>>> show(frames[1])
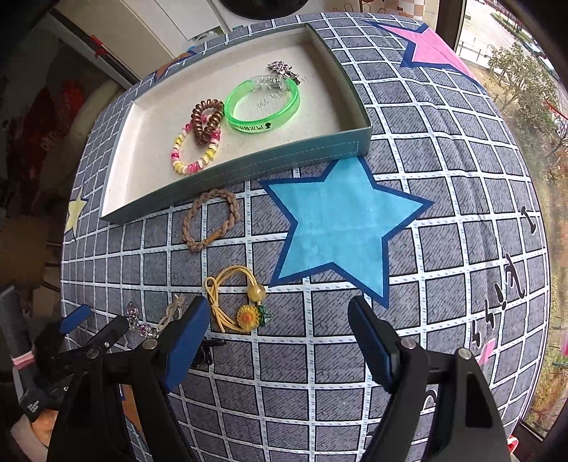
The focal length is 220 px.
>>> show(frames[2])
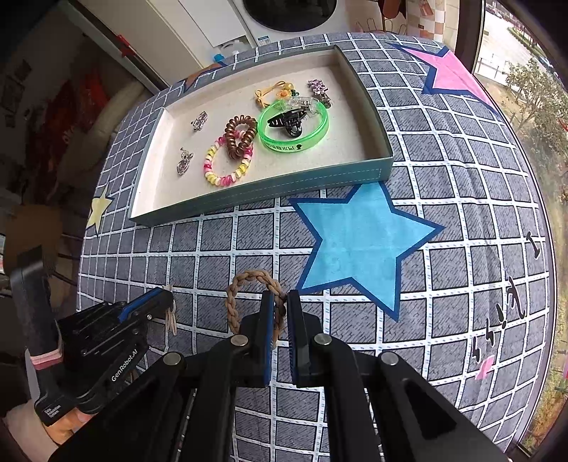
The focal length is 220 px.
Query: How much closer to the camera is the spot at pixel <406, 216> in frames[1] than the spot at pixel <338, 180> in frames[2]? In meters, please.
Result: 0.030 m.
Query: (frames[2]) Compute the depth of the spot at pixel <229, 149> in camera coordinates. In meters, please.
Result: 0.222 m.
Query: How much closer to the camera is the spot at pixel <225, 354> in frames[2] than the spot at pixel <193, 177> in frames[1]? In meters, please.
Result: 0.088 m.
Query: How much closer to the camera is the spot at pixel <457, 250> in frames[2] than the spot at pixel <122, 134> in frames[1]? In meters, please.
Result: 0.090 m.
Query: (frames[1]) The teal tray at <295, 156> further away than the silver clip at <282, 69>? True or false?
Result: False.
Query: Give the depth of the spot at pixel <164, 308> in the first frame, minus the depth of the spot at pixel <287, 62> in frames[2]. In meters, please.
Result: -0.041 m.
